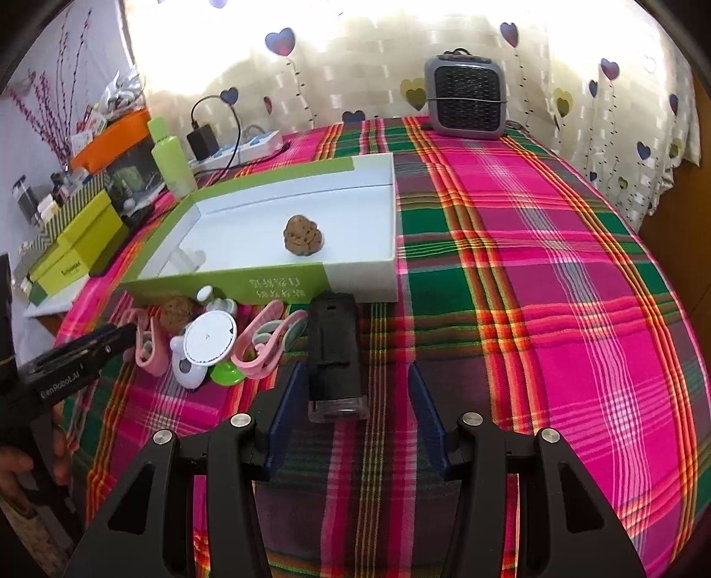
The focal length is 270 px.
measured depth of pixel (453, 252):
0.18 metres
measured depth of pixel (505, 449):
0.06 metres
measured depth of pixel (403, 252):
0.19 metres
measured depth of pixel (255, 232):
0.24 metres
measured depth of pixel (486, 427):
0.07 metres
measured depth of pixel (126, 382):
0.16 metres
